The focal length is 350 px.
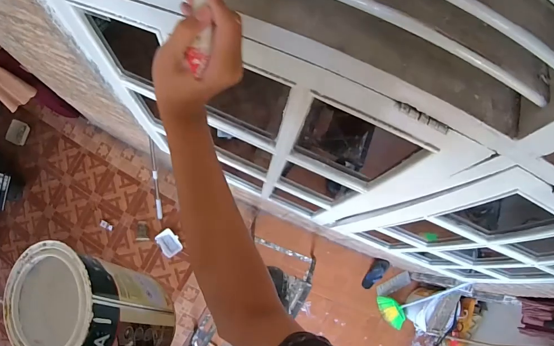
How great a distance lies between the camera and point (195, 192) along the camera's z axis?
351mm

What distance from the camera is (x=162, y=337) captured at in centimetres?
28.9

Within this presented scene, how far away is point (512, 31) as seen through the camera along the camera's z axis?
27.5 cm

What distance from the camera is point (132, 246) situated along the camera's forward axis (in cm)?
218.7

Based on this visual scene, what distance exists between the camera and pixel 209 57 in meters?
0.286

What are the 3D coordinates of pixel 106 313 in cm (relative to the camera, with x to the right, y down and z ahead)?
(-11.8, 11.0, 21.8)

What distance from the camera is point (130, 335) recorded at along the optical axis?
244 millimetres

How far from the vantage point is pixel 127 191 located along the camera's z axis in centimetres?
225.9

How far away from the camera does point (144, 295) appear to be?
27.9 cm

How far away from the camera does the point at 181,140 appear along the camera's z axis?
1.114 ft
